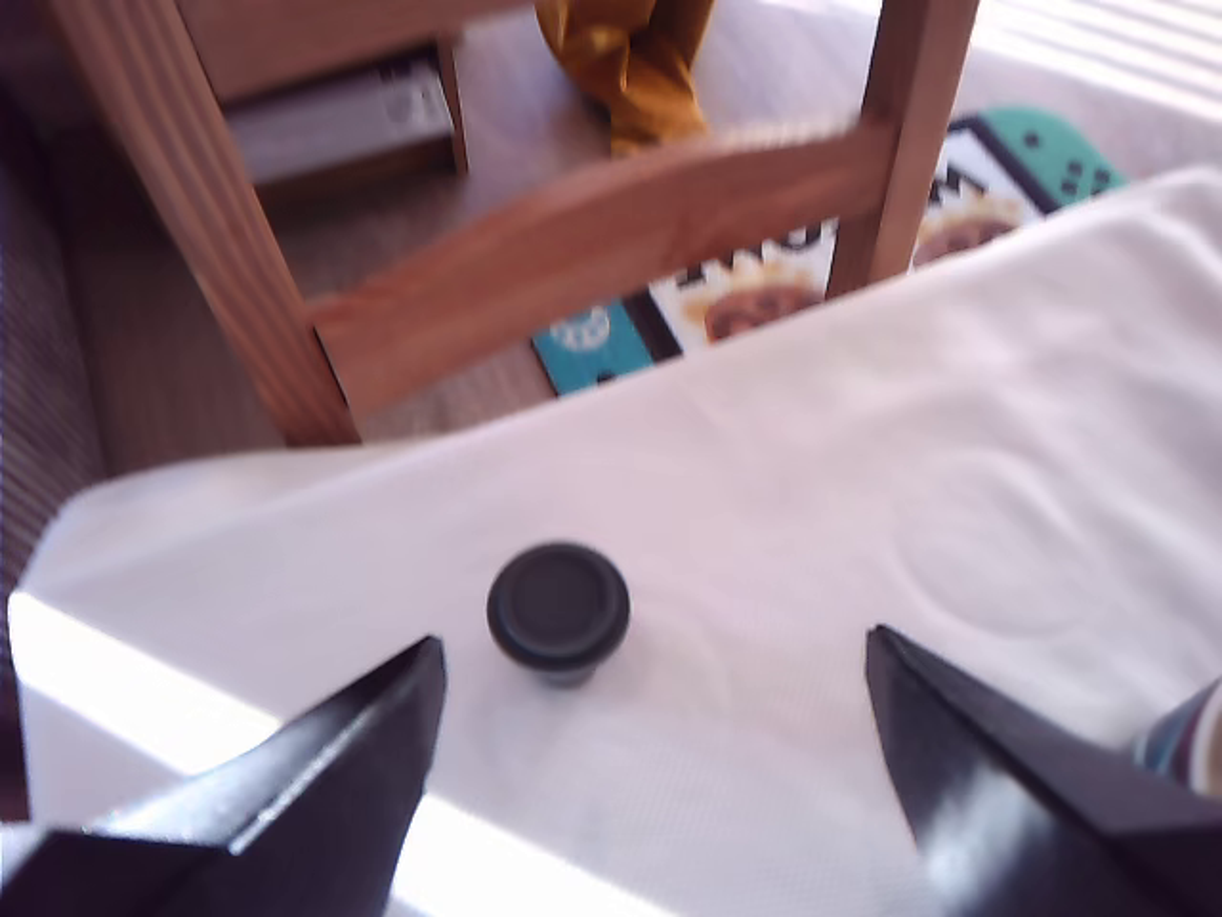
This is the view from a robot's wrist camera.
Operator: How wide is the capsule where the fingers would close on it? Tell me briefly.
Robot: roughly 0.037 m
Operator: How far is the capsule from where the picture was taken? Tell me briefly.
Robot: Roughly 0.229 m from the viewpoint.
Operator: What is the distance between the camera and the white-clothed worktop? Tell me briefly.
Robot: Roughly 0.294 m from the viewpoint.
